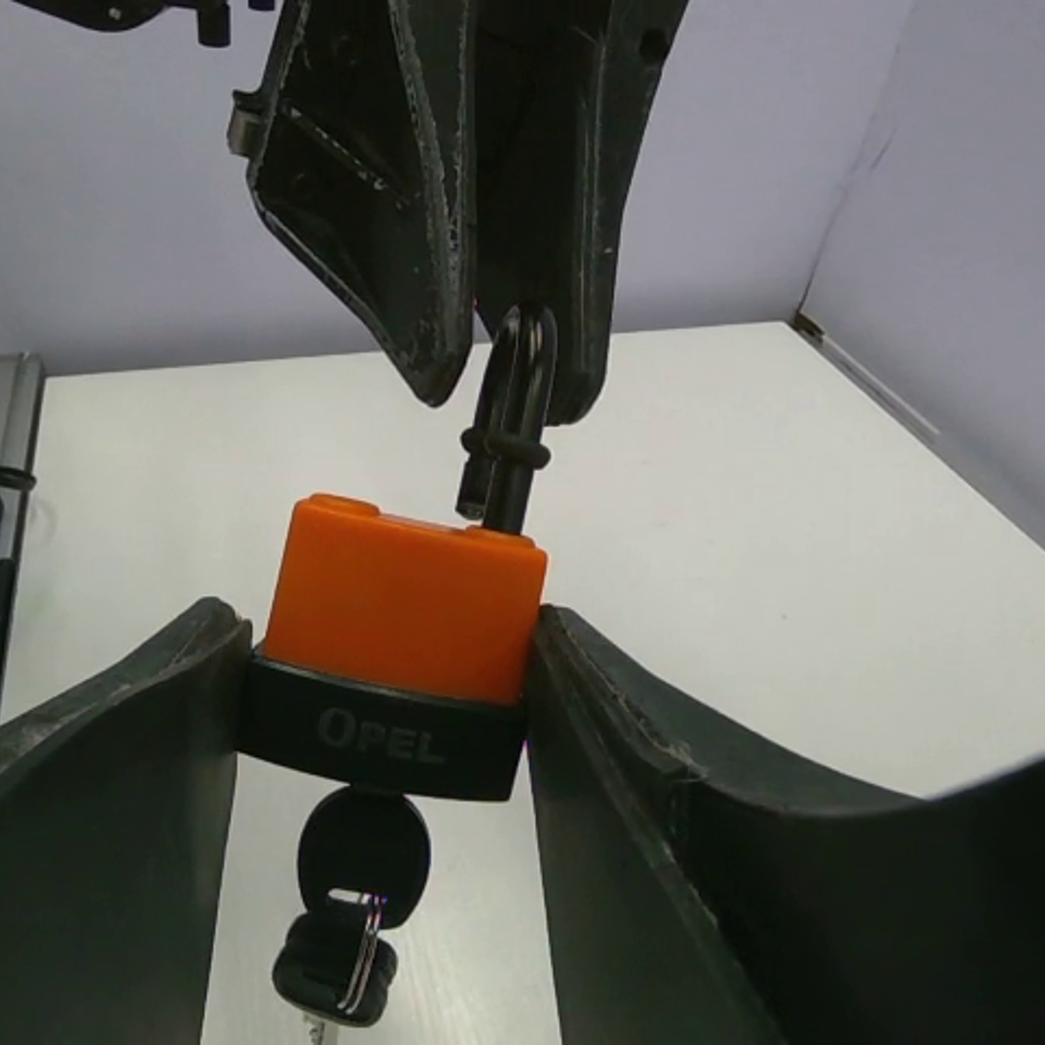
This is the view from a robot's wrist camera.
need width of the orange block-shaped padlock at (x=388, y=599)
2.6 cm
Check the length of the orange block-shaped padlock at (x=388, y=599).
4.0 cm
